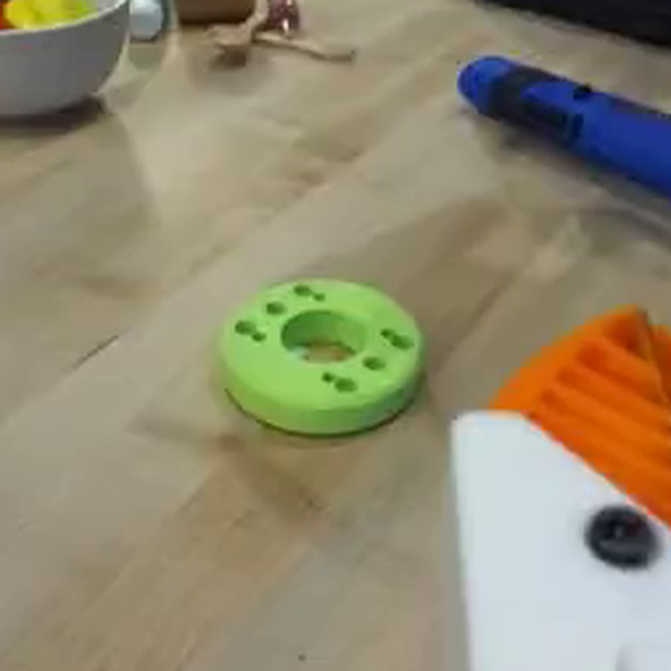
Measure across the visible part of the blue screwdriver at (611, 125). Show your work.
Physical size ≈ 4.4 cm
Endpoints: (594, 167), (623, 99)
Size in the image = √((623 - 594)² + (167 - 99)²) = 74 px
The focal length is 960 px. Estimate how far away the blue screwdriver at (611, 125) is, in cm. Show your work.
Depth = focal length × physical size / size in the image = 960 × 4.4 / 74 = 57.1 cm
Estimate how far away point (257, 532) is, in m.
0.36
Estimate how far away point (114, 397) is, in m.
0.41
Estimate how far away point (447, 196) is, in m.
0.57
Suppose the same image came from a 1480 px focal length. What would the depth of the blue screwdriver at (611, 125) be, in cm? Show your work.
Depth = focal length × physical size / size in the image = 1480 × 4.4 / 74 = 88.0 cm
